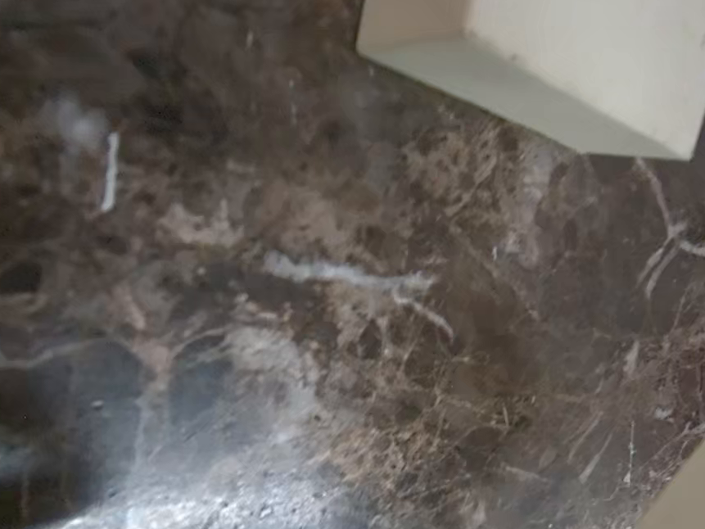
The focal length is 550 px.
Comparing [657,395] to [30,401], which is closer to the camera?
[30,401]

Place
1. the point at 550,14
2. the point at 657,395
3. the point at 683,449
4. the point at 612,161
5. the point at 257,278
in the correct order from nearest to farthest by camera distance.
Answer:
the point at 550,14 → the point at 257,278 → the point at 612,161 → the point at 657,395 → the point at 683,449

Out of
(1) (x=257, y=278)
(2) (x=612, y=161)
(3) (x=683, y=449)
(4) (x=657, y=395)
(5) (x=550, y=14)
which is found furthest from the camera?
(3) (x=683, y=449)

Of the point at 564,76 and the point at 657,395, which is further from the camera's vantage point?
the point at 657,395

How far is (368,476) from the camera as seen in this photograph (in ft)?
0.49

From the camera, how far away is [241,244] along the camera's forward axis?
0.390 feet

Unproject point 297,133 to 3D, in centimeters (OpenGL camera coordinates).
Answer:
(-1.1, 2.5, -12.1)

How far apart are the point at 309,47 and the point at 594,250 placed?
0.12 metres

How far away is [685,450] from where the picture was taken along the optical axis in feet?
0.83

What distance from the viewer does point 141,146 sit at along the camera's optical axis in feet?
0.35

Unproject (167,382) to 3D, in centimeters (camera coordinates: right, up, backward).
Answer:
(-3.7, -2.3, -11.6)

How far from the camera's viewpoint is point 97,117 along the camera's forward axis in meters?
0.10

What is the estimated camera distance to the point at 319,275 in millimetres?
129

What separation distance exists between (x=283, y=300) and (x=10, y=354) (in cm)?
5.1

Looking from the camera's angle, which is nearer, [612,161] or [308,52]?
[308,52]

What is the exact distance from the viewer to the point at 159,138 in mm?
108

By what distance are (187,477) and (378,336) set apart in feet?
0.18

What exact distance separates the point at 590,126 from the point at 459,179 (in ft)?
0.11

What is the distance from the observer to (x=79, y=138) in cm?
10.1

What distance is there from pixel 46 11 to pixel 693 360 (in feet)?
0.86

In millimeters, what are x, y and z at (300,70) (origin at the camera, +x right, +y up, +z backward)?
(-10, 36, -119)

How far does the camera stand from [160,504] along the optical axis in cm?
12.0

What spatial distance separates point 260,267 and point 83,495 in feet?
0.18
